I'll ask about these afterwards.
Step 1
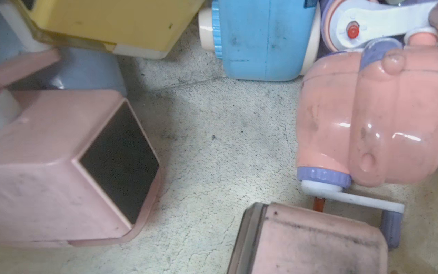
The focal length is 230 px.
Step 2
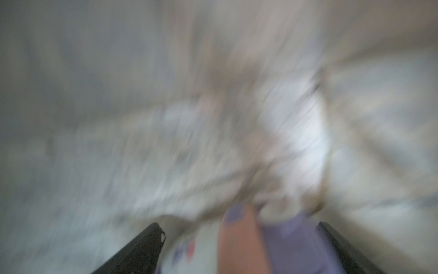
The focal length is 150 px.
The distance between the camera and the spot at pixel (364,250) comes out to 11.5 cm.
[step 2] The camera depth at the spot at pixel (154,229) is 9.5 cm.
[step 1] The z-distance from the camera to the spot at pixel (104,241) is 14.0 cm.
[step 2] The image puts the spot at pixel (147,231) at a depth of 9.0 cm.
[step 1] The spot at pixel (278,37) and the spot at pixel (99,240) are 14.2 cm apart.
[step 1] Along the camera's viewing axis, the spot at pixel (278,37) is 13.6 cm out.
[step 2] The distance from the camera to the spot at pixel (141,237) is 8.4 cm.
